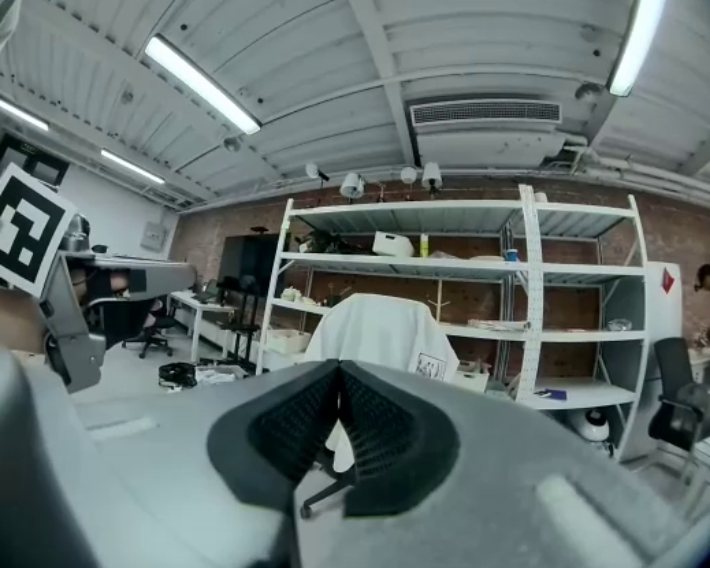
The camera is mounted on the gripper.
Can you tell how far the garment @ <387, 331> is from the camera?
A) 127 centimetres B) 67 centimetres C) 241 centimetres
B) 67 centimetres

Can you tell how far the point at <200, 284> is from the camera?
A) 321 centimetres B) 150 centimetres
A) 321 centimetres

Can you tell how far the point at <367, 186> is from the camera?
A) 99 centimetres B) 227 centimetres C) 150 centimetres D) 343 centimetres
B) 227 centimetres

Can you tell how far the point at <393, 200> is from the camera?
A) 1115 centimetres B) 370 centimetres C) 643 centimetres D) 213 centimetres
D) 213 centimetres

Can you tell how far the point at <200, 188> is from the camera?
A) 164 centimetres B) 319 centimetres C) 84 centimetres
B) 319 centimetres

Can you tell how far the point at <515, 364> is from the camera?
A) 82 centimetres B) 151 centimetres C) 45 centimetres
B) 151 centimetres

